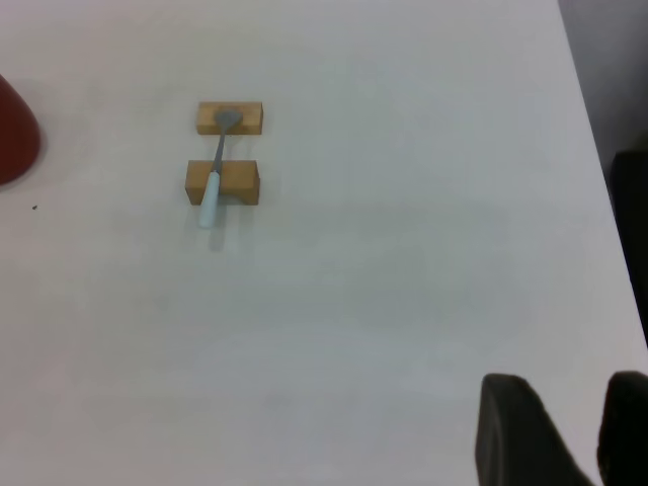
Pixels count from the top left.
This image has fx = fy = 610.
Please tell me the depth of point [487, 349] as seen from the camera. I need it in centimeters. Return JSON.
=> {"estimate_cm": 49.3}
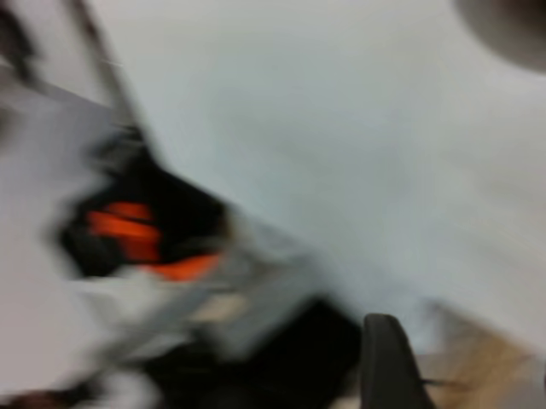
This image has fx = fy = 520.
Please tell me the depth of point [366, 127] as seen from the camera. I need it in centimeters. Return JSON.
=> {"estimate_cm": 39.7}
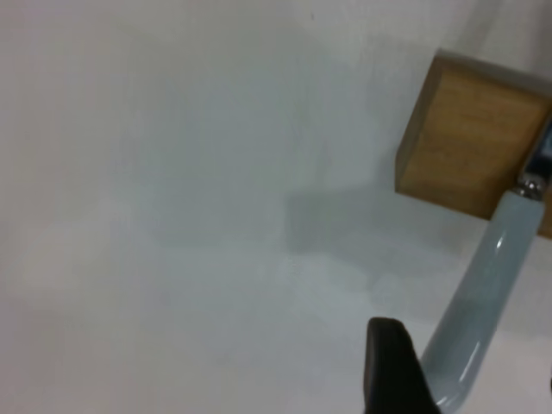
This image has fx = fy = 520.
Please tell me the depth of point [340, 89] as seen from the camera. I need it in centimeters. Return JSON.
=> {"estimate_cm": 16.8}
